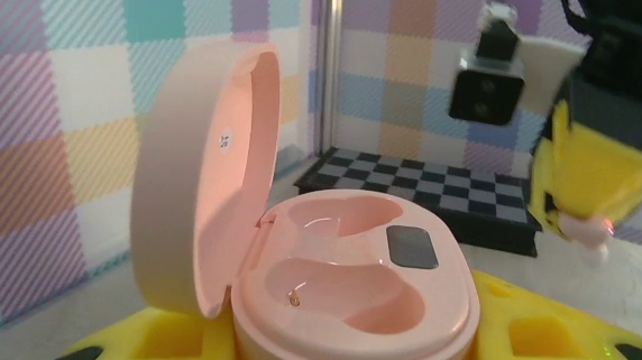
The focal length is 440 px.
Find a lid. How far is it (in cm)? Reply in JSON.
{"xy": [187, 271], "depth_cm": 5.6}
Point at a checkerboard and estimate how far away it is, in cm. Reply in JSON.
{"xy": [479, 204], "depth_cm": 64.4}
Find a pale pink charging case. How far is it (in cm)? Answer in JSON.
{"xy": [338, 323], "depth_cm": 5.9}
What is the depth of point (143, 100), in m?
0.548
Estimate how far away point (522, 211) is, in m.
0.629
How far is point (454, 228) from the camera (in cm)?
61.7
